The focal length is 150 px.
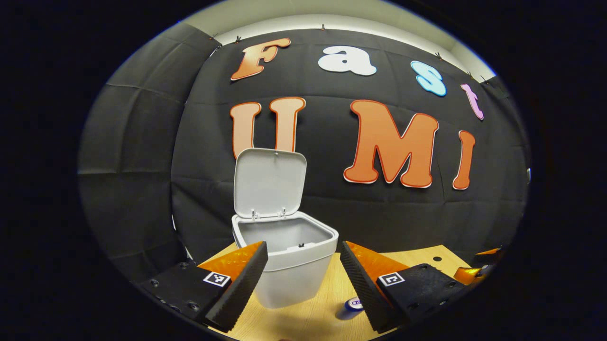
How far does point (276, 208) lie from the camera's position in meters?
0.438

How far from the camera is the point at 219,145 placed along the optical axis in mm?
604

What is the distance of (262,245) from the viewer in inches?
5.06

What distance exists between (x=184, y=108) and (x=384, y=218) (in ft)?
3.686

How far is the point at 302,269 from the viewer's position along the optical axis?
0.826 feet

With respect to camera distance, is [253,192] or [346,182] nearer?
[253,192]

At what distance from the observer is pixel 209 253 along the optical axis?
64.1 centimetres

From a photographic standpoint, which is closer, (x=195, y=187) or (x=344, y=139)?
(x=344, y=139)

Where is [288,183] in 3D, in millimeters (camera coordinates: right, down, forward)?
(-46, 39, 444)

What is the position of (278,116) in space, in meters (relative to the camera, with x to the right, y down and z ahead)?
(-0.092, -0.230, 0.505)

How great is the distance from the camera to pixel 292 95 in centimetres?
50.1

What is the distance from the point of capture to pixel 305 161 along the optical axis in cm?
45.4

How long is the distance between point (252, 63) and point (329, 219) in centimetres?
90.8

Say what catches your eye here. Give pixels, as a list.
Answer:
- pop can [351, 304]

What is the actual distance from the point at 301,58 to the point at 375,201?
29.55 inches

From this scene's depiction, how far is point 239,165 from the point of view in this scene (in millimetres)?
348

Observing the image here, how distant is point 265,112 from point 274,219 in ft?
1.477

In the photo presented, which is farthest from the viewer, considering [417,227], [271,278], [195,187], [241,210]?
[195,187]
